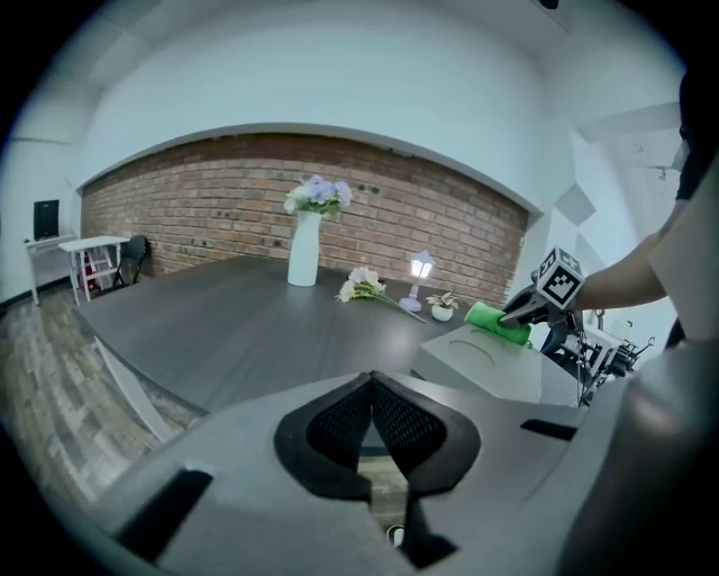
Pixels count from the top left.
the vase at (303,252) camera depth: 20.1 inches
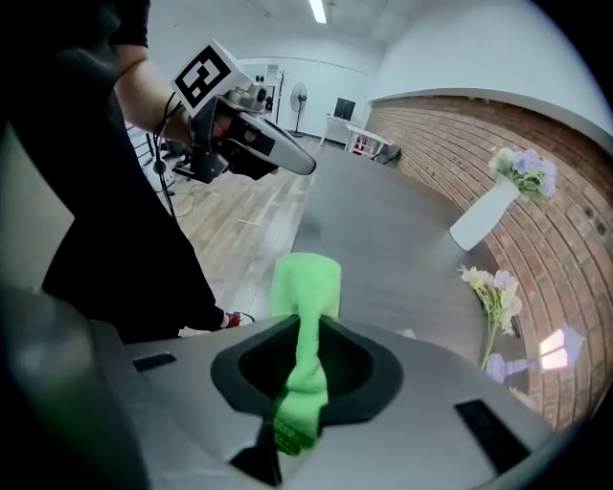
the surface at (211,244) camera depth: 39.7 inches
